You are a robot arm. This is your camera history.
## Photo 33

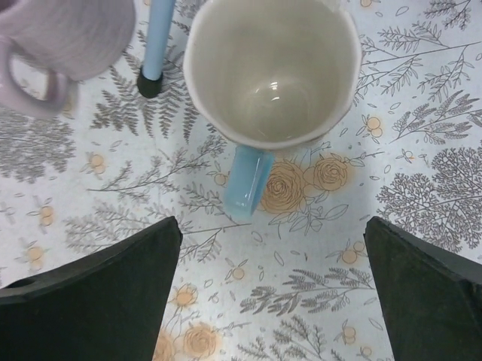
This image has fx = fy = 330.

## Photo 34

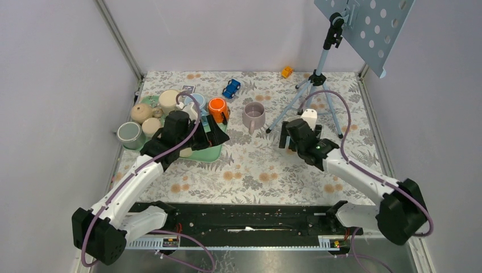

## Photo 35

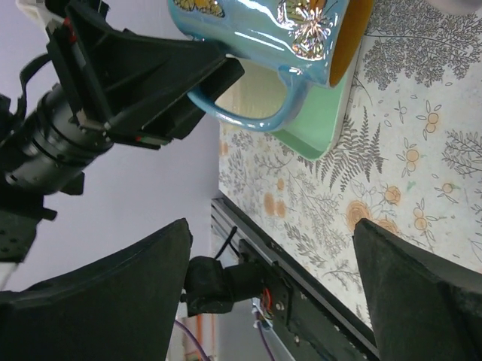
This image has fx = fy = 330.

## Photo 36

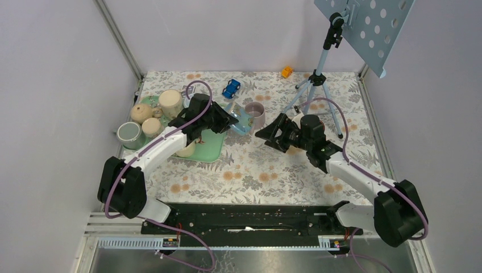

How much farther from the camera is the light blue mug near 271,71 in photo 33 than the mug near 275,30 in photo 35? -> 3.0 in
